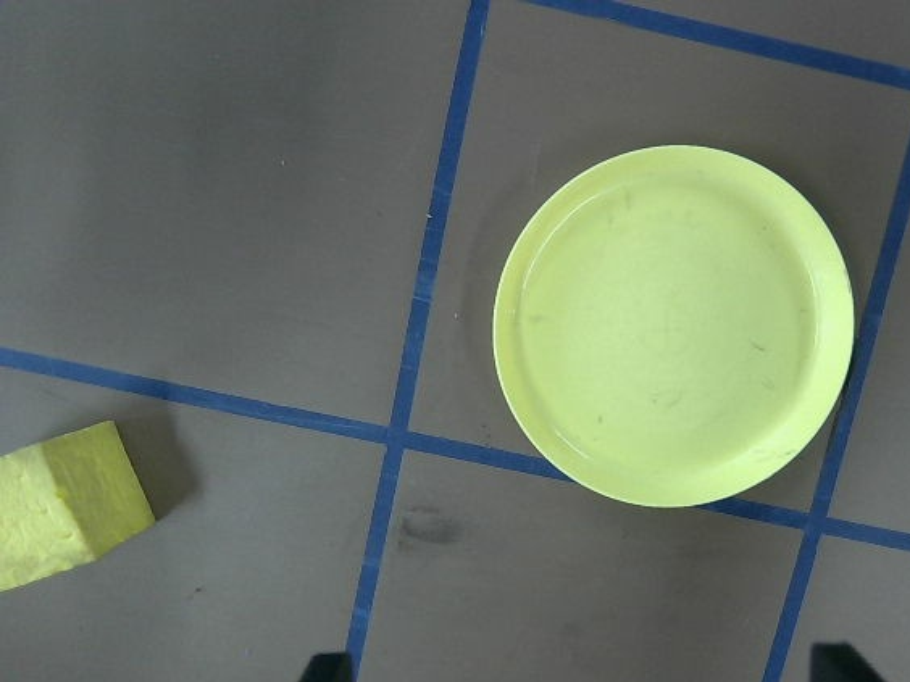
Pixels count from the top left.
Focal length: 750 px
Q1. Going by the picture alone, is the yellow plate at (672, 331) up or down from the yellow block at (73, 500)? One word.
A1. up

Q2. I need the yellow block at (73, 500) at the yellow plate at (672, 331). Do I move it left or right in the picture?
A2. right

Q3. Is the width of the yellow plate at (672, 331) larger than 31 centimetres? Answer yes or no.
A3. no

